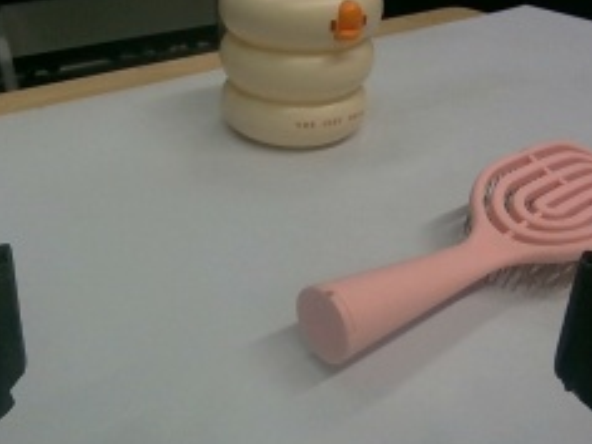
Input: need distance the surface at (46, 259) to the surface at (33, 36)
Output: 61.6 inches.
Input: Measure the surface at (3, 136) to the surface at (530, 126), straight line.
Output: 14.9 inches.
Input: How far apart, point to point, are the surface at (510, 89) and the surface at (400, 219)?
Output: 9.3 inches.
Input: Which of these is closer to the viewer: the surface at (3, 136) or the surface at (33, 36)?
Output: The surface at (3, 136).
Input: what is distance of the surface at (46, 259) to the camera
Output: 10.3 inches.
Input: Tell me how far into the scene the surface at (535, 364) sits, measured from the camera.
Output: 9.1 inches.
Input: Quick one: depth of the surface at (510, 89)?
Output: 19.0 inches.
